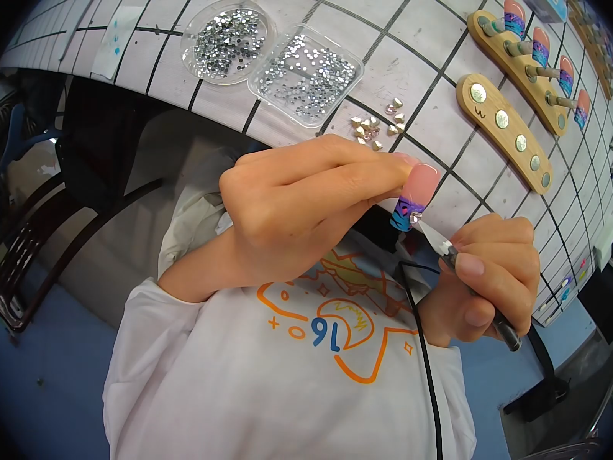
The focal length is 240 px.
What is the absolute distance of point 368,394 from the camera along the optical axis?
150 mm

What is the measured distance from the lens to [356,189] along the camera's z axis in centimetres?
8.3

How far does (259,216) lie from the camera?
0.265 ft

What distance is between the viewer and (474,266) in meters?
0.070

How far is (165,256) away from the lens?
30.4cm

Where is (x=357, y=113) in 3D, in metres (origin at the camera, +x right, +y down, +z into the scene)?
(0.027, -0.062, 0.113)

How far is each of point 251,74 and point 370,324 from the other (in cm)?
23.2

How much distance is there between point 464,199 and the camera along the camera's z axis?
0.426 feet

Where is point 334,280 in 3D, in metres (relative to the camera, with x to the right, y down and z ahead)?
(0.033, 0.058, 0.266)

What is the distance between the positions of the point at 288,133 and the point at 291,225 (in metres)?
0.062

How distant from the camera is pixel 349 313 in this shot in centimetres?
22.5

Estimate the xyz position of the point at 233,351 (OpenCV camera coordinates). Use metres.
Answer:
(-0.057, 0.094, 0.159)

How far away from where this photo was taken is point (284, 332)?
181mm

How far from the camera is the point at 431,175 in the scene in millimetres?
83
